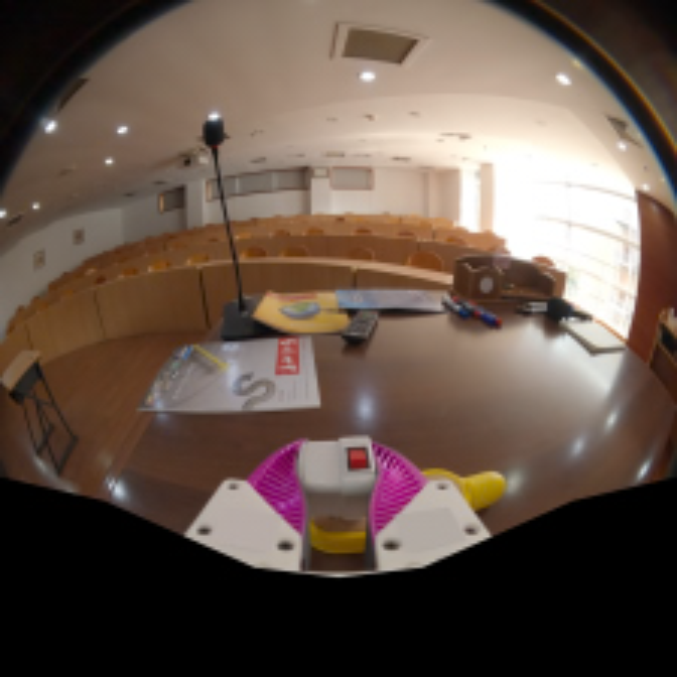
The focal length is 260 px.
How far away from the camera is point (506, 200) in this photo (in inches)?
170.80

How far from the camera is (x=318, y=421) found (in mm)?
309

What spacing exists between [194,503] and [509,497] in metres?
0.311

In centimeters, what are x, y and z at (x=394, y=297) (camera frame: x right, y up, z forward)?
(15.7, 11.3, 73.6)

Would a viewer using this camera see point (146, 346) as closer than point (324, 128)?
Yes

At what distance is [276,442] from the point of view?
0.276 m

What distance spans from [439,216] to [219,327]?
24.561 feet

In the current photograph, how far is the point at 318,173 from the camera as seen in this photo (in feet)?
19.679

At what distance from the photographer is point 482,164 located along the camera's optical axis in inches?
169.92

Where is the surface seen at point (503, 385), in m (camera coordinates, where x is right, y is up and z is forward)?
(0.259, -0.075, 0.354)

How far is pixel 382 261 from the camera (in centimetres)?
314.4

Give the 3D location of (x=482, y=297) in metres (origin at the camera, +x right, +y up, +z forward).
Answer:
(0.432, 0.120, 0.710)

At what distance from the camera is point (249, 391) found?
358 millimetres

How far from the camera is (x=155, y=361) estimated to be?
214.6cm

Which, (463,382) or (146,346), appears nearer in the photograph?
(463,382)

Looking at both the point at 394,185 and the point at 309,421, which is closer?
the point at 309,421

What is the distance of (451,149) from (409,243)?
2662 millimetres

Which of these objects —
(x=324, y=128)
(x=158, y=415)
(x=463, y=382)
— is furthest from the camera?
(x=324, y=128)

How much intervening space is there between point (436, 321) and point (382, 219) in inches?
197.61

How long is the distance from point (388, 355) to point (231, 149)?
4666 mm

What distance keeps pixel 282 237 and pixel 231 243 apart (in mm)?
3150

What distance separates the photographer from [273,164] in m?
5.175

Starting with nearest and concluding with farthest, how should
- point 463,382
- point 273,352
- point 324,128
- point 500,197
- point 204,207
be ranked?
1. point 463,382
2. point 273,352
3. point 324,128
4. point 500,197
5. point 204,207
